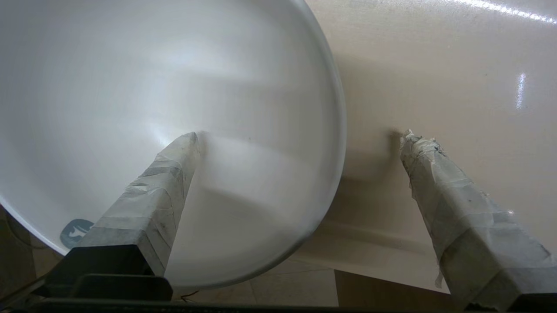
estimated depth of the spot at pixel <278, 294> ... 1.531 m
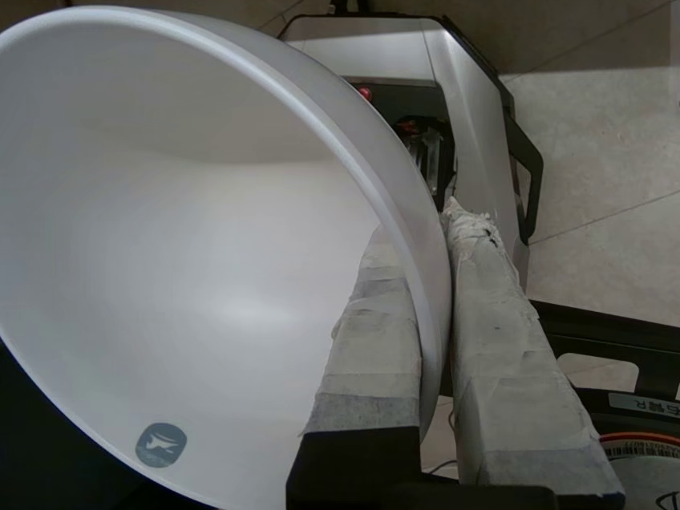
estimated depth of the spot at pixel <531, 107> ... 1.012 m
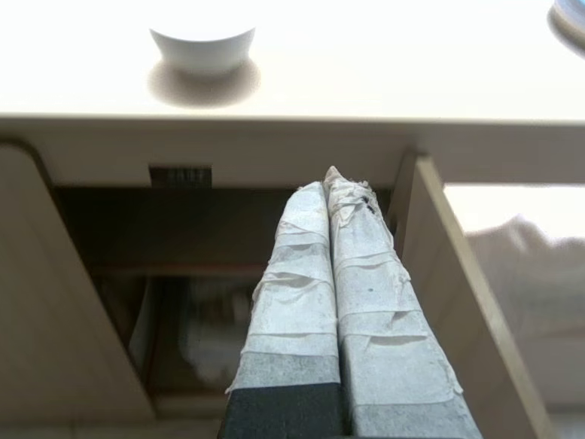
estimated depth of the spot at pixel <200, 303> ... 1.060 m
